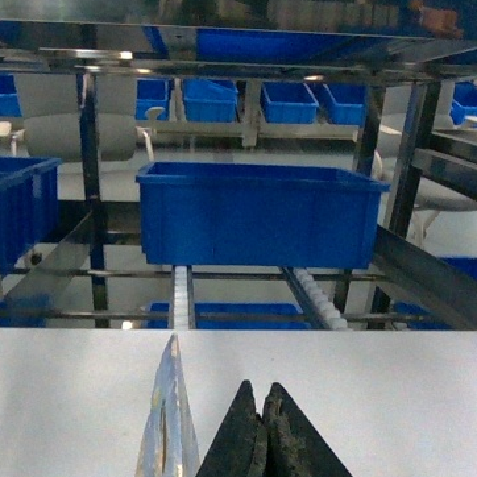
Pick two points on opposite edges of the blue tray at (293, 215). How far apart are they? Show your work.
Real size ≈ 43.2 cm
Edges: (142, 212), (376, 218)
Size in pixels = sqrt((376 - 142)^2 + (218 - 212)^2) = 234 px
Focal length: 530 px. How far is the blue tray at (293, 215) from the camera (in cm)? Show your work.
Distance from the camera = focal length * real size / size in pixels = 530 * 43.2 / 234 = 97.8 cm
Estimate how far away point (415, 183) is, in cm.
117.7
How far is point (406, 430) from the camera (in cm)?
47.0
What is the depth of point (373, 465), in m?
0.432
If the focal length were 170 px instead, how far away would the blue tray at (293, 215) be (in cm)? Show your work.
Distance from the camera = focal length * real size / size in pixels = 170 * 43.2 / 234 = 31.4 cm
